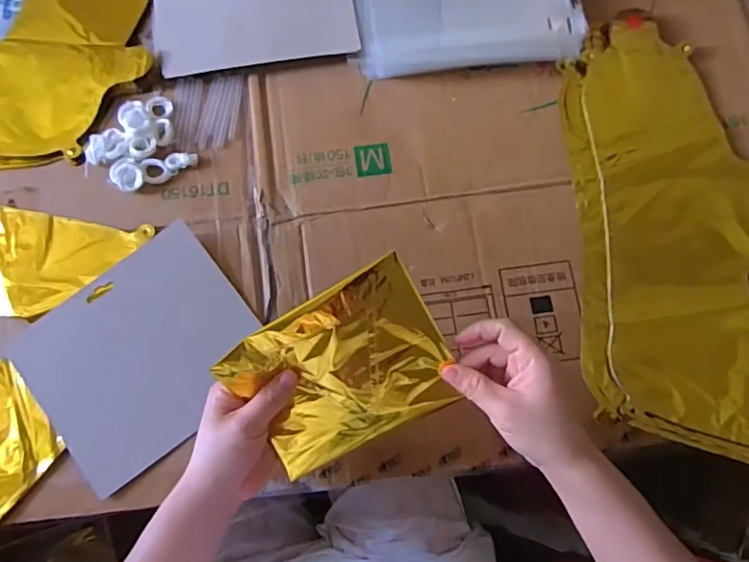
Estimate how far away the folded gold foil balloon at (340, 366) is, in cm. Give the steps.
Edges: (213, 377), (404, 266)
True span ≈ 16.1 cm
Apparent span = √((404 - 213)² + (377 - 266)²) = 221 px
Focal length ≈ 540 px
Depth = focal length · true span / apparent span = 540 · 16.1 / 221 = 39.3 cm
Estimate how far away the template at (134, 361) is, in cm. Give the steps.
Edges: (50, 422), (236, 289)
True span ≈ 19.9 cm
Apparent span = √((236 - 50)² + (422 - 289)²) = 229 px
Depth = focal length · true span / apparent span = 540 · 19.9 / 229 = 46.9 cm
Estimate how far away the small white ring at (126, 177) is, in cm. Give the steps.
Edges: (108, 175), (143, 175)
True span ≈ 3.3 cm
Apparent span = 143 - 108 = 35 px
Depth = focal length · true span / apparent span = 540 · 3.3 / 35 = 50.9 cm
